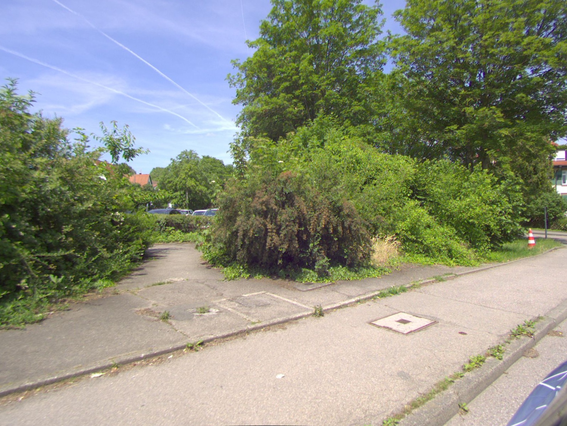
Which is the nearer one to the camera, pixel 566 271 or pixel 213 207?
pixel 213 207

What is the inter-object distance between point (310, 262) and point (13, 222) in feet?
16.0

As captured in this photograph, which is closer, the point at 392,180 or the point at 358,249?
the point at 358,249

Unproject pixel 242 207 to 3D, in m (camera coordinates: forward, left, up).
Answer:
(6.28, 0.74, 0.09)

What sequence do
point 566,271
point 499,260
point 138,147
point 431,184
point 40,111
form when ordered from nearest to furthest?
point 40,111
point 566,271
point 499,260
point 138,147
point 431,184

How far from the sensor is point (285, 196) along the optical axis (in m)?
6.16

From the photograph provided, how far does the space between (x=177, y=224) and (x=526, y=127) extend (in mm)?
15864

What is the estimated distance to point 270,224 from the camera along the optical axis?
19.2 feet

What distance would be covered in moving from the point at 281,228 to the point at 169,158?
74852mm

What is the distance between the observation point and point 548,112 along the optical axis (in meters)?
18.4

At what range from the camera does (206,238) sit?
7018 mm

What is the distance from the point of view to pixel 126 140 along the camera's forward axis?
10.0 m

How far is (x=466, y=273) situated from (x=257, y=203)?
480 cm

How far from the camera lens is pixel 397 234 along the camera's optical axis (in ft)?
33.0

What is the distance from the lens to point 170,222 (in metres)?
15.4

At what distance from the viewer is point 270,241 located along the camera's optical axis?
5.86m

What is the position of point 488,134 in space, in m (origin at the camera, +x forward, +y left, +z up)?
(19.49, -11.05, 4.06)

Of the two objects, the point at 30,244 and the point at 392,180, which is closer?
the point at 30,244

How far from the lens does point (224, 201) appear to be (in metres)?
5.97

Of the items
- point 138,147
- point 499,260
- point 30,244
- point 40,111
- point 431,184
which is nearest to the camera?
point 30,244

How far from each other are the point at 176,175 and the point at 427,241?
73.0 m

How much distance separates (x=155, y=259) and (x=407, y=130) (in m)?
30.9

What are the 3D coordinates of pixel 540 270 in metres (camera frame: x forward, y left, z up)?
(8.35, -5.87, -1.26)
